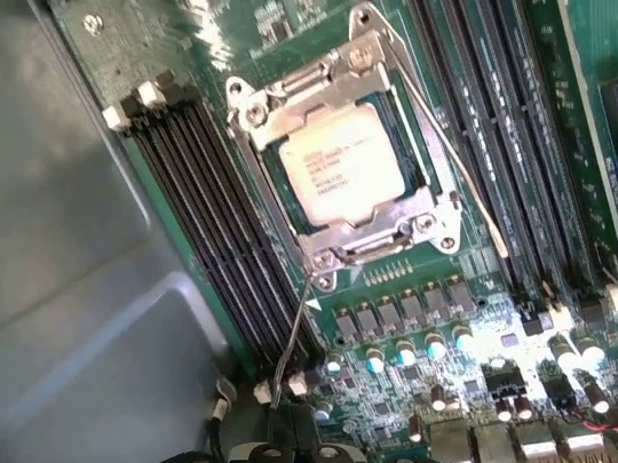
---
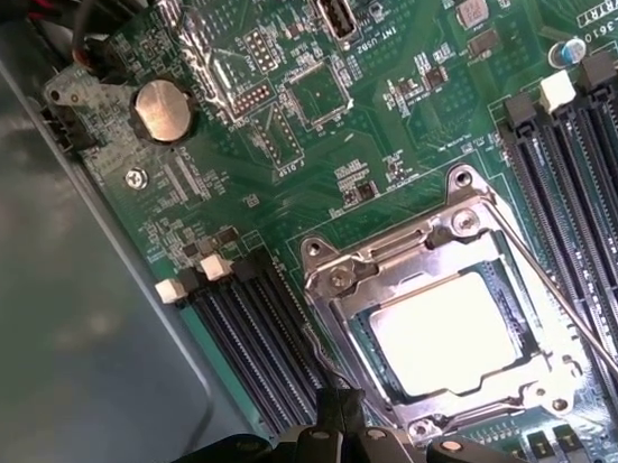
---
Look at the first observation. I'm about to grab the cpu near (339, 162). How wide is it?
1.7 inches
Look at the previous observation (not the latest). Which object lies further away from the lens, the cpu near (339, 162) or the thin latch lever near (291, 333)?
The more distant is the thin latch lever.
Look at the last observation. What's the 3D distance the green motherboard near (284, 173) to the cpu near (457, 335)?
~3.3 inches
